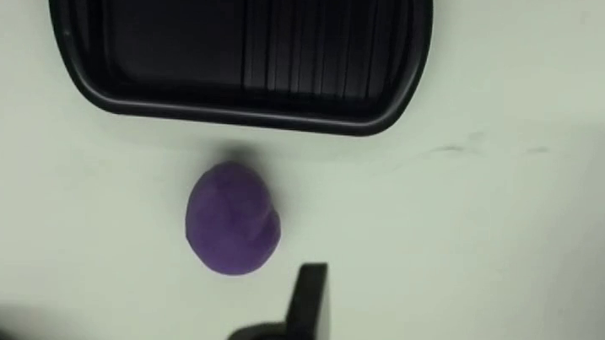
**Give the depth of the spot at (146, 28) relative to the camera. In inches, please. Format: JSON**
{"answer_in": 18.3}

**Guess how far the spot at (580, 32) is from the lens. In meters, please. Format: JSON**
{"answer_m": 0.446}

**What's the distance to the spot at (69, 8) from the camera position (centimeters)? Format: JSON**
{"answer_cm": 44.8}

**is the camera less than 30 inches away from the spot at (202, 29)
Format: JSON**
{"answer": true}

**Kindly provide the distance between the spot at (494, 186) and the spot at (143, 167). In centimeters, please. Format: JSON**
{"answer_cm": 27.8}

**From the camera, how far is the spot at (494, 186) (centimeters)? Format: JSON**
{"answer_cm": 48.4}

